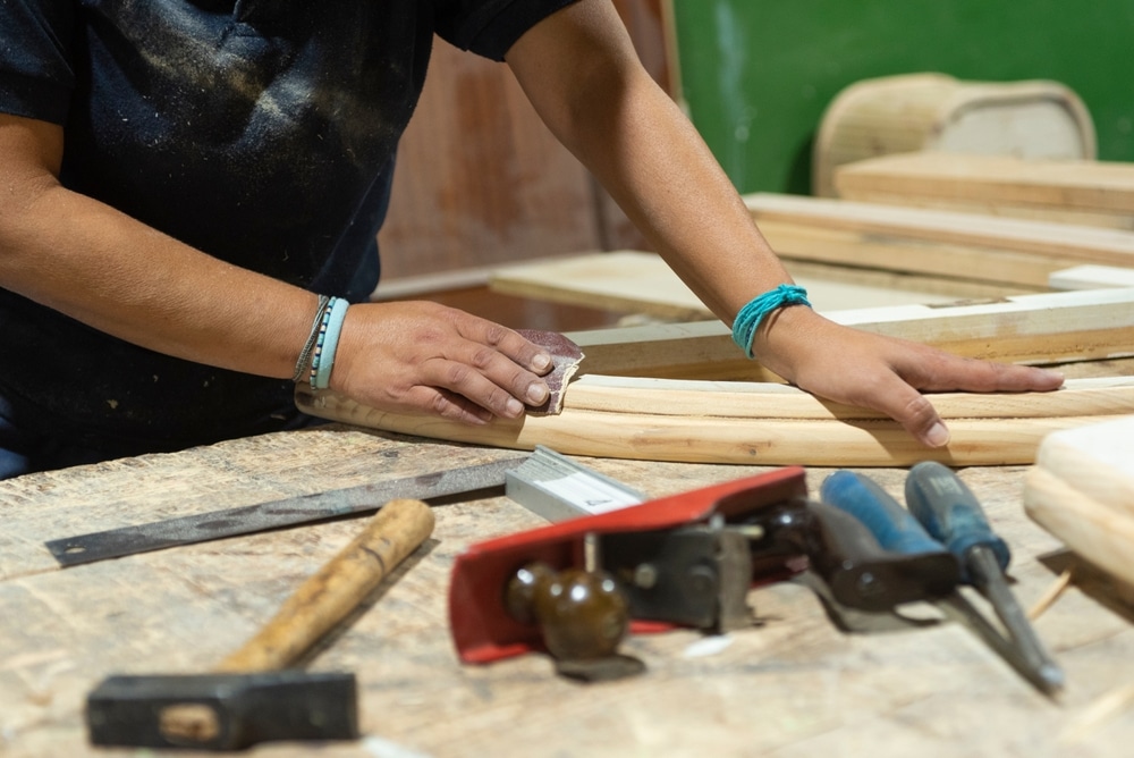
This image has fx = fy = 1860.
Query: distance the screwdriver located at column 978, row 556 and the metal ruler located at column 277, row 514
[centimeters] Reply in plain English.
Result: Looks like 37.5 cm.
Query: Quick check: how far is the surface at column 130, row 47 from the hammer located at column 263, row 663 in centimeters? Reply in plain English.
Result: It's about 46.9 cm.
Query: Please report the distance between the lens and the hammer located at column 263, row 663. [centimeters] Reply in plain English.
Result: Depth: 81.2 cm.
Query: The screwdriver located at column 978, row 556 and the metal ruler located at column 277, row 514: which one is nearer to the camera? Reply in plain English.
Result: The screwdriver is the nearer one.
